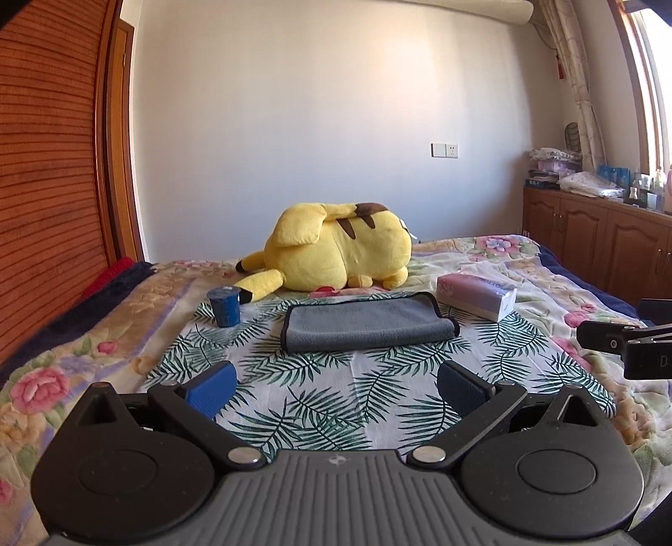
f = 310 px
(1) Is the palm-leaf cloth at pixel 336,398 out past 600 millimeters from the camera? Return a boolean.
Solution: False
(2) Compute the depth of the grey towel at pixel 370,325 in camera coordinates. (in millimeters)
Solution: 543 millimeters
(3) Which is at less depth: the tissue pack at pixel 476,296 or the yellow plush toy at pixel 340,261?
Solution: The tissue pack
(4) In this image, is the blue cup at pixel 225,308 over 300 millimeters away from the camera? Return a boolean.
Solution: True
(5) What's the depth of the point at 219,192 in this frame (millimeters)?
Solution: 1681 millimeters
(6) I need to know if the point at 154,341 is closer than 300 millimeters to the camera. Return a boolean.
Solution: False
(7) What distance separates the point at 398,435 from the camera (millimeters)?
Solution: 311 millimeters
